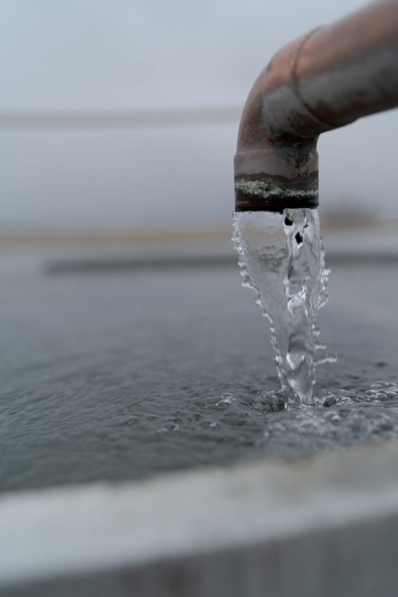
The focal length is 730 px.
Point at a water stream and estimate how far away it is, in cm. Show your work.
Position in the image: (286, 290)
Opposite edges: (272, 213), (307, 402)
Span in pixels = √((307 − 272)² + (402 − 213)²) = 192 px
Physical span ≈ 7.8 cm
Depth = focal length × physical span / span in pixels = 730 × 7.8 / 192 = 29.7 cm
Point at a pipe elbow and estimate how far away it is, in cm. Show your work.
Position in the image: (277, 141)
Opposite edges: (273, 210), (282, 48)
Span in pixels = √((282 − 273)² + (210 − 48)²) = 162 px
Physical span ≈ 5.8 cm
Depth = focal length × physical span / span in pixels = 730 × 5.8 / 162 = 26.1 cm
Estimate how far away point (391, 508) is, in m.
0.175
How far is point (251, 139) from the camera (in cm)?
26.2
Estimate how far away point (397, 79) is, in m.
0.208
